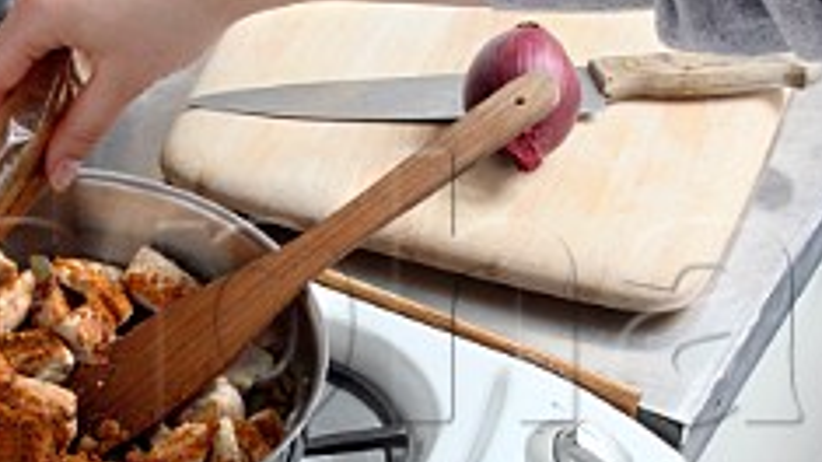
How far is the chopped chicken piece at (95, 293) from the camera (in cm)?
91.7
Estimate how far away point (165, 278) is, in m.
0.922
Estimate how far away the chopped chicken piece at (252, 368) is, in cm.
90.9
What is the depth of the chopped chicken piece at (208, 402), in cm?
88.0
